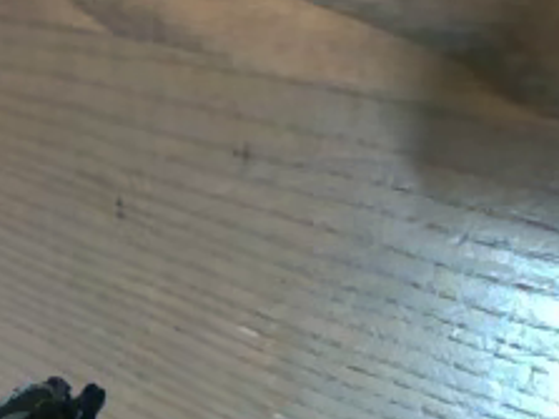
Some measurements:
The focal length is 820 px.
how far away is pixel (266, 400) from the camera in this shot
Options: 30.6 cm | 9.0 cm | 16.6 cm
16.6 cm
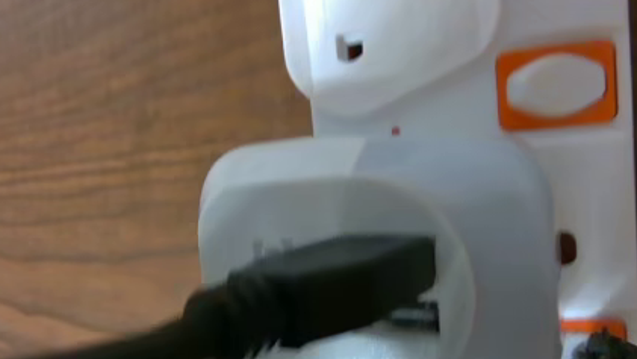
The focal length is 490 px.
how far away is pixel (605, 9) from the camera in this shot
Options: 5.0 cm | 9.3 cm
9.3 cm
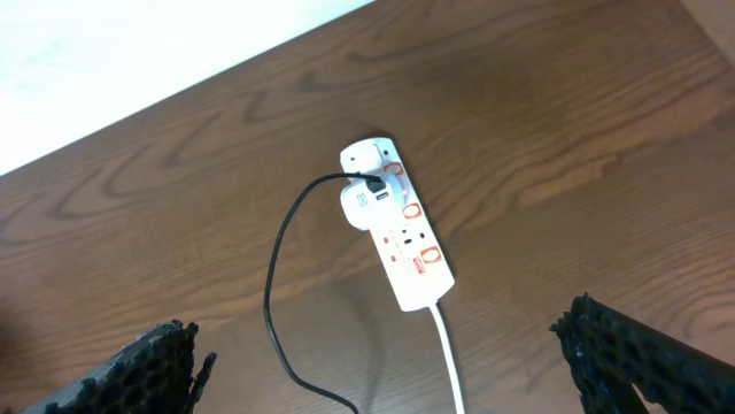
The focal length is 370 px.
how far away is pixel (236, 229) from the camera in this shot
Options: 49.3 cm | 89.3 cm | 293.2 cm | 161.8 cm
49.3 cm
